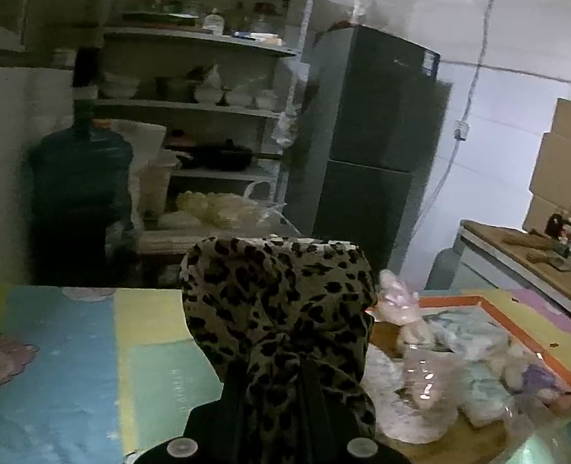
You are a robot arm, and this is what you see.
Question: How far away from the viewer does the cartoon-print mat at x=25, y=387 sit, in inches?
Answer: Approx. 9.7 in

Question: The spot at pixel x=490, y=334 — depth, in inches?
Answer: Approx. 13.6 in

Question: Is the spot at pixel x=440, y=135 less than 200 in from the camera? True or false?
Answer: True

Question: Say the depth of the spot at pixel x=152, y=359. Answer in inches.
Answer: Approx. 9.0 in

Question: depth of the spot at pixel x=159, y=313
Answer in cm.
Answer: Approx. 38.7 cm

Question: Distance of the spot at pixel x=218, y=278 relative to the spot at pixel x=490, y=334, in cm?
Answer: Approx. 32.8 cm

